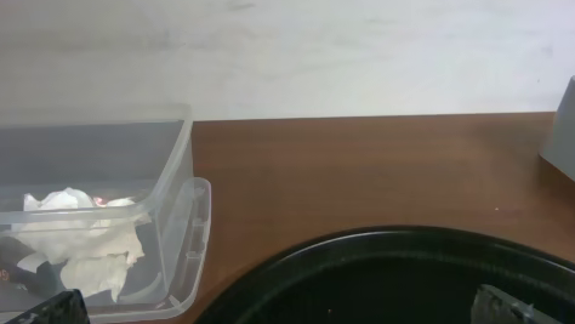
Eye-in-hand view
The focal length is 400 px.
The camera is separated from point 261,84 by 60.0 cm.
Measured from the camera, point 453,260 is 33.8 cm away.
From where the picture was taken, point 101,180 is about 43.9 cm away.
Point 140,251 is at a depth of 28.7 cm.
